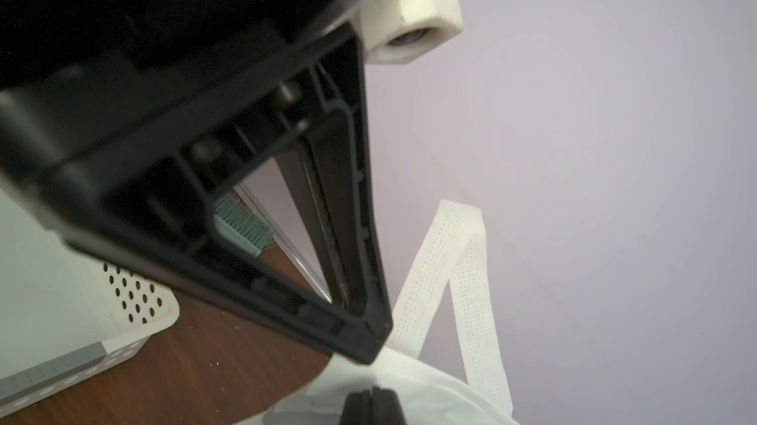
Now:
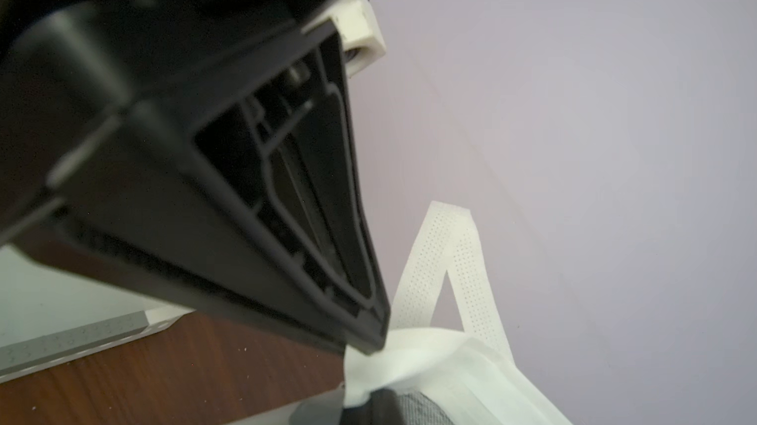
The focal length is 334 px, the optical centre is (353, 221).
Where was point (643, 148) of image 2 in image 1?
[558, 118]
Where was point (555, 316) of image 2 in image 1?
[506, 283]
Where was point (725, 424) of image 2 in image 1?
[662, 355]
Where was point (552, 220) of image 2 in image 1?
[491, 195]
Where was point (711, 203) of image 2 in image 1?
[621, 160]
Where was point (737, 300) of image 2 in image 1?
[655, 243]
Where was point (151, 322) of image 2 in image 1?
[109, 350]
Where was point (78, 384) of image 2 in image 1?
[47, 422]
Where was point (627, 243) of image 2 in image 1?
[557, 206]
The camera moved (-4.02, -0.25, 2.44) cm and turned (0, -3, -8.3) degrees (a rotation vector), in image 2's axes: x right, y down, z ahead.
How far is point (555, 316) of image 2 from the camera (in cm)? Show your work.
In image 1: (506, 283)
Lens distortion: small
With the camera's turn undone = (506, 283) rotated by (0, 3, 8.3) degrees = (517, 308)
Shift in x = 517 − 555 = -38 px
Pixels from centre = 517 − 353 = 164 px
Depth = (focal length × move right − pixels from centre × move ahead) / shift = (334 × (-4.02) − 164 × 2.44) / (-38) = (-1342.68 − 400.16) / (-38) = -1742.84 / (-38) = 45.9 cm
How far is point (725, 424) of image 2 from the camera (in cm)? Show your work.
In image 1: (662, 355)
Lens distortion: small, but non-square pixels can throw off triangulation
Estimated depth ≈ 38.7 cm
